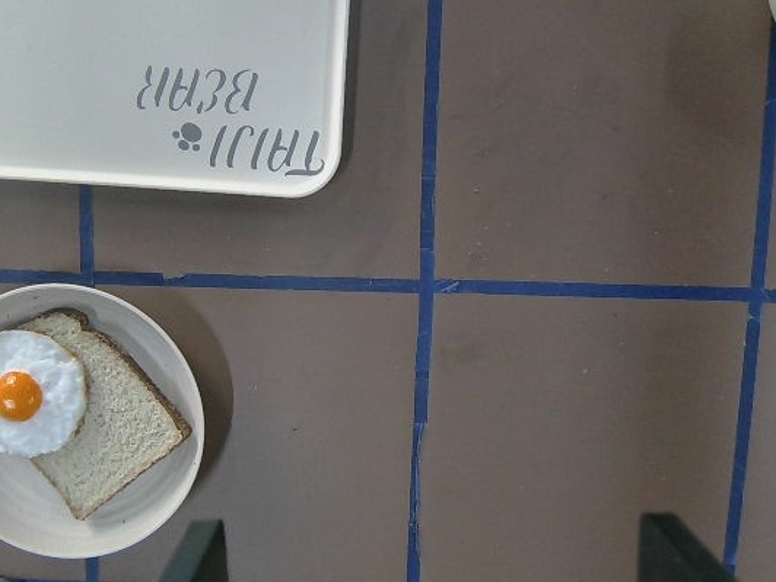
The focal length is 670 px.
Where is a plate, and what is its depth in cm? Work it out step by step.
Pixel: (0, 490)
Opposite edges: (64, 285), (64, 557)
Size in the image = 557 − 285 = 272 px
Actual size ≈ 20.2 cm
Depth = focal length × actual size / size in the image = 670 × 20.2 / 272 = 49.8 cm
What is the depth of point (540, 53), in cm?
46.9
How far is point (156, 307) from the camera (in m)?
0.491
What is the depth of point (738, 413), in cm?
49.7
